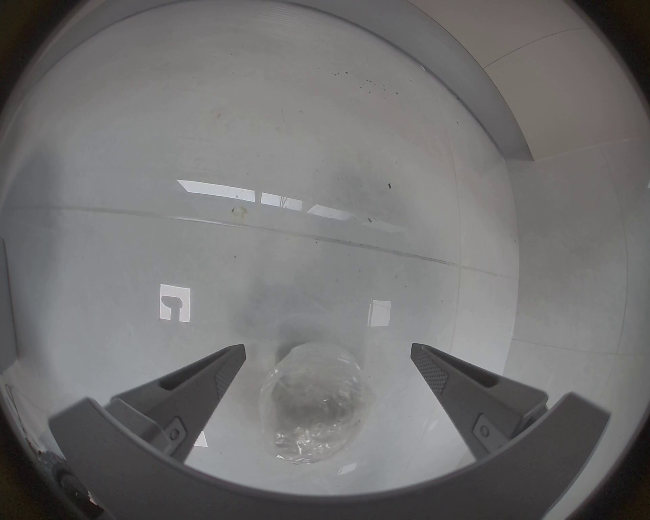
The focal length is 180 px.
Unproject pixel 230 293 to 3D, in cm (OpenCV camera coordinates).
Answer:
(-6.1, 2.2, 10.5)

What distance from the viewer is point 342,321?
0.135 metres

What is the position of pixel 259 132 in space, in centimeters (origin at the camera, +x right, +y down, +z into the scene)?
(-5.0, -9.6, 11.0)

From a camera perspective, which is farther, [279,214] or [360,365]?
[360,365]

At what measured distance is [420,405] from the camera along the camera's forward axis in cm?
17.9

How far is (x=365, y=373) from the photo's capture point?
143 millimetres

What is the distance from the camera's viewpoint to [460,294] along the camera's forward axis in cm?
20.7

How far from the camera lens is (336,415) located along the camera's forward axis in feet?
0.344

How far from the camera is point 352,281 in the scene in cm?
13.9

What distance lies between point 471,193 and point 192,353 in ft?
1.332

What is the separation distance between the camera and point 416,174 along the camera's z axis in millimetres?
175

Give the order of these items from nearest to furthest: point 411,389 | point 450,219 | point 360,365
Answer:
point 360,365, point 411,389, point 450,219

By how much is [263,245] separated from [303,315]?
0.185 ft

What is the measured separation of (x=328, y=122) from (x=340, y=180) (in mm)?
58

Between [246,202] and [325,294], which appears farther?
[325,294]

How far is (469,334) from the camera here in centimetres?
22.0

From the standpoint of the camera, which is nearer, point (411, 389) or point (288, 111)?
point (288, 111)

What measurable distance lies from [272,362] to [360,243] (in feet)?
0.373

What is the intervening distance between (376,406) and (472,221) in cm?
29.4

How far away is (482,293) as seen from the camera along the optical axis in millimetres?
236

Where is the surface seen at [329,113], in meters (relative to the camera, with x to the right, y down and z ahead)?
(0.005, -0.134, 0.133)

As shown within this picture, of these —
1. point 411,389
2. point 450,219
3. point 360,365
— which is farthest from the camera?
point 450,219
